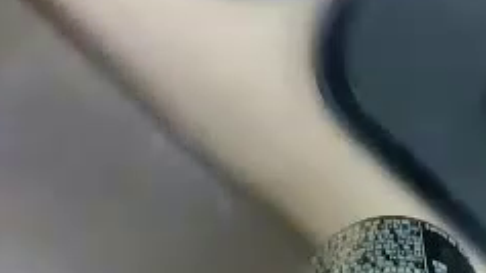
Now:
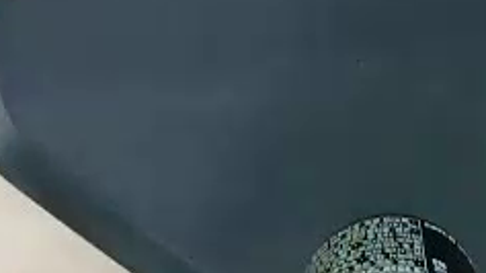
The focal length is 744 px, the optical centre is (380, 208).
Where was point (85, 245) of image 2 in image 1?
out of view
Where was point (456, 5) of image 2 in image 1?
out of view
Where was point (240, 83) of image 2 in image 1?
out of view
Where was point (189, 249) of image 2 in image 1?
out of view
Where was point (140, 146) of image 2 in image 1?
out of view
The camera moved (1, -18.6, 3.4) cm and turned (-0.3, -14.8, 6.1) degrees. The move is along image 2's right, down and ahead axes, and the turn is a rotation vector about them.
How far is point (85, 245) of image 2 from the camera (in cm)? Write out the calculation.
Same point in image 1: out of view, so can't triangulate
Estimated depth ≈ 30.7 cm
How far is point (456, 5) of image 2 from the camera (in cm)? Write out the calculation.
Same point in image 1: out of view, so can't triangulate
Estimated depth ≈ 25.4 cm
